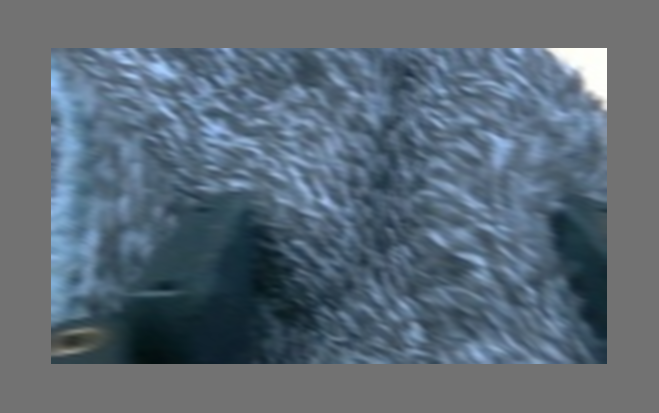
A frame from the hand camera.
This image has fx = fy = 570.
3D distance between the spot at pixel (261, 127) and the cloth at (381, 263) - 3.4 centimetres
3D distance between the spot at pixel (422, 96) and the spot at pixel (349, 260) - 3.5 centimetres
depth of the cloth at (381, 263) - 9.6 centimetres
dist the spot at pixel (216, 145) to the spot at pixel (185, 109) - 1.1 centimetres
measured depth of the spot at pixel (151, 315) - 7.4 centimetres
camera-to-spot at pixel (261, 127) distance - 10.7 centimetres
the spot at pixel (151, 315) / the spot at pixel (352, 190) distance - 4.1 centimetres
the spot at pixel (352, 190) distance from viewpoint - 10.0 centimetres
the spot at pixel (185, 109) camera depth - 11.0 centimetres
